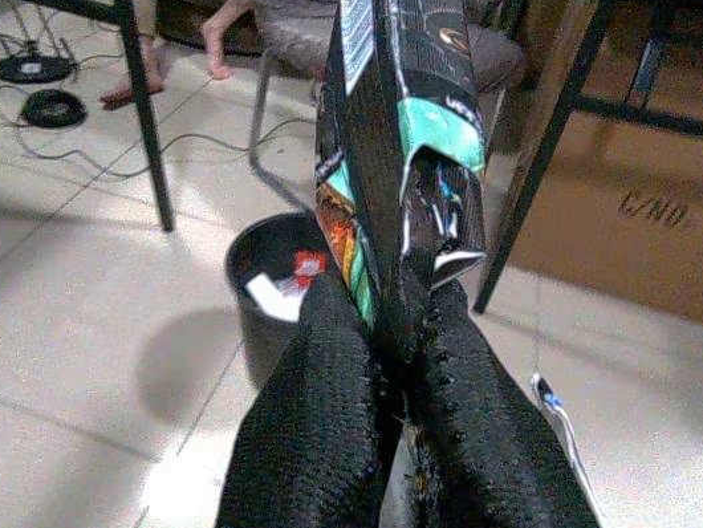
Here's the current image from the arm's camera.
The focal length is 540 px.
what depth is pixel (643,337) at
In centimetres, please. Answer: 107.4 centimetres.
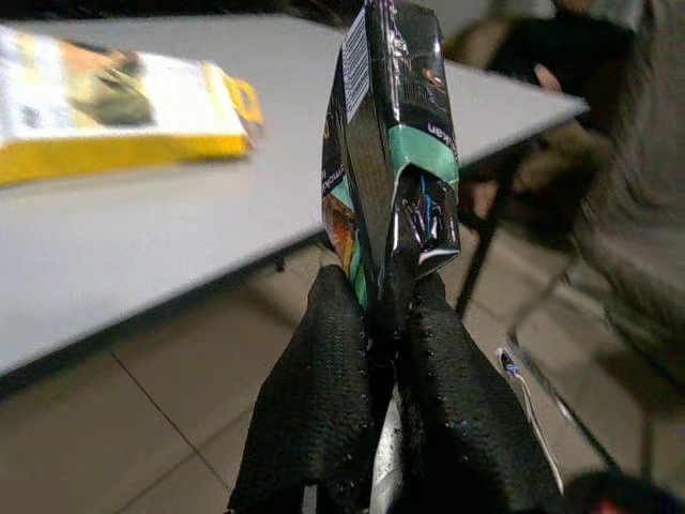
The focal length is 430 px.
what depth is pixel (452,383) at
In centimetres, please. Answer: 6.1 centimetres.
